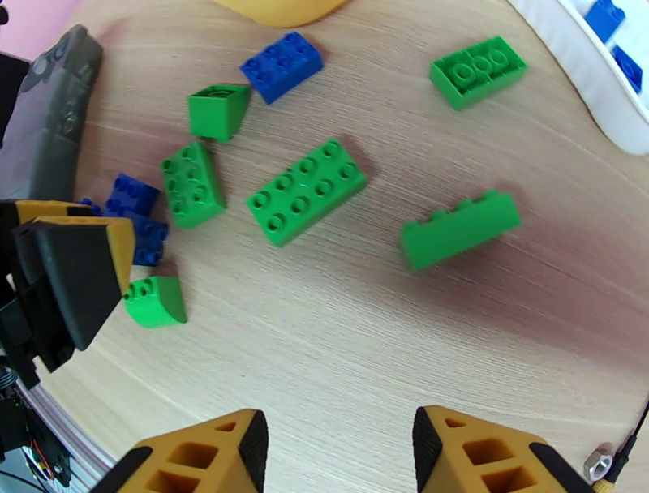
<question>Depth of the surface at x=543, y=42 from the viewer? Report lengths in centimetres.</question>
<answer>19.1</answer>
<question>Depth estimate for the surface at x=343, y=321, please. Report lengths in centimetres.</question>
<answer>19.6</answer>
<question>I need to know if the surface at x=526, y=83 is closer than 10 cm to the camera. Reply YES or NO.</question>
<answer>NO.</answer>
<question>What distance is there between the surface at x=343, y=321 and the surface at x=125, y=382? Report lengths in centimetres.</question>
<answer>18.0</answer>
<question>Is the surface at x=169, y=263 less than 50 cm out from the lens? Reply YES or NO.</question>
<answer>YES.</answer>
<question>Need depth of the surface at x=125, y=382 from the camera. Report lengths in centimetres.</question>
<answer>21.3</answer>
